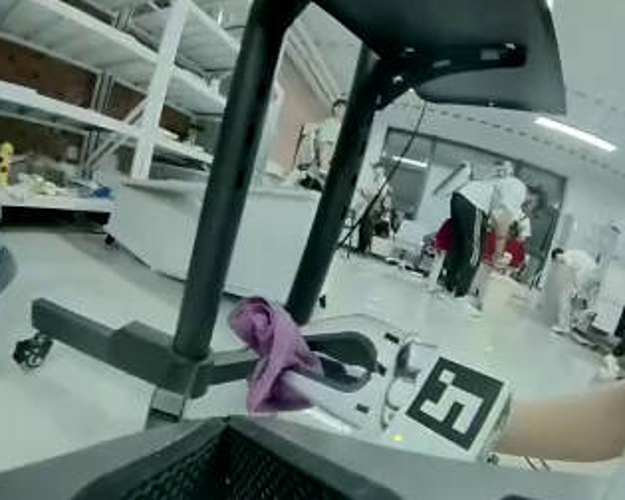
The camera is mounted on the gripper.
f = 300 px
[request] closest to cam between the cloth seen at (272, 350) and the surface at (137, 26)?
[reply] The cloth seen at (272, 350) is closer.
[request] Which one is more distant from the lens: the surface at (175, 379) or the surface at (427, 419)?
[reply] The surface at (175, 379) is further away.
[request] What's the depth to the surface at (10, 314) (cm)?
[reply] Its depth is about 41.9 centimetres.
